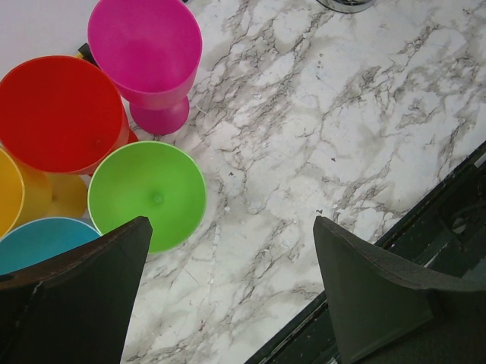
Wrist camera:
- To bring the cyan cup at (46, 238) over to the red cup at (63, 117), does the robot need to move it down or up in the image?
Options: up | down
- up
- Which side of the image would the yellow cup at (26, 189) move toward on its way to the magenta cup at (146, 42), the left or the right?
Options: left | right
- right
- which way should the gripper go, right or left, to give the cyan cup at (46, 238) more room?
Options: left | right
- right
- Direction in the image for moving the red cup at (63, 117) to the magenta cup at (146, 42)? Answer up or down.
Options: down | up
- up
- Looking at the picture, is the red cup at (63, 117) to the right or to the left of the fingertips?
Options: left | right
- left
